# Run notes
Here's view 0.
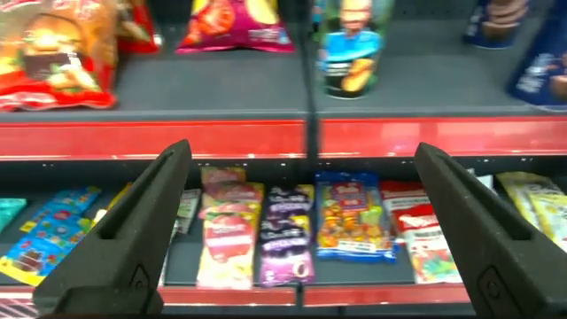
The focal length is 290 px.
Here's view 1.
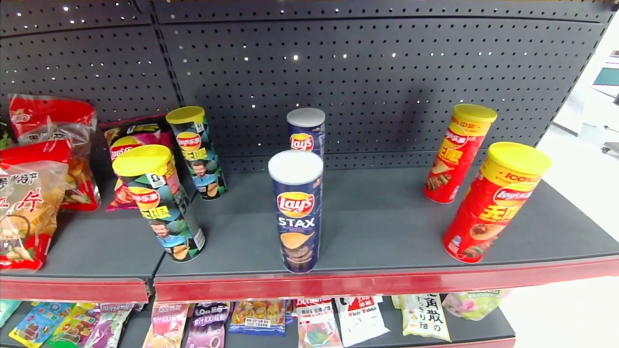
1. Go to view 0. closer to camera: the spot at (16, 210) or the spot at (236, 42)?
the spot at (236, 42)
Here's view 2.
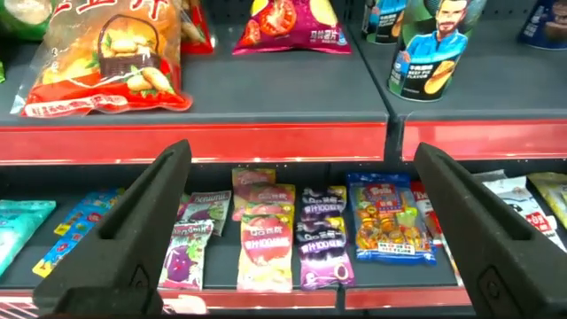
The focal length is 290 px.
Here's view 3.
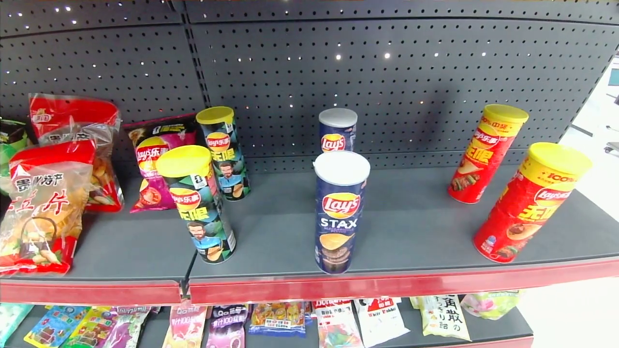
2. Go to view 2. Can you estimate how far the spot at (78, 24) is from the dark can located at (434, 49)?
approximately 14.3 inches
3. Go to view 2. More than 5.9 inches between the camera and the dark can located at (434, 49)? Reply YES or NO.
YES
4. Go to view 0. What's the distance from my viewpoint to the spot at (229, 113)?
approximately 11.7 inches
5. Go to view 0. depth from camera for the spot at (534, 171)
approximately 30.4 inches
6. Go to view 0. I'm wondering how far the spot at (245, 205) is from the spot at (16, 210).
approximately 22.2 inches
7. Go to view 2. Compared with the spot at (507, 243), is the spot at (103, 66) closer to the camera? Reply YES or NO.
NO
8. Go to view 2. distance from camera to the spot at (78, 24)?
approximately 12.0 inches
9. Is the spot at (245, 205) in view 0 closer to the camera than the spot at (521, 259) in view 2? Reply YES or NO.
NO
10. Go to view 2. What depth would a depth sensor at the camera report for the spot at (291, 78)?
approximately 14.0 inches
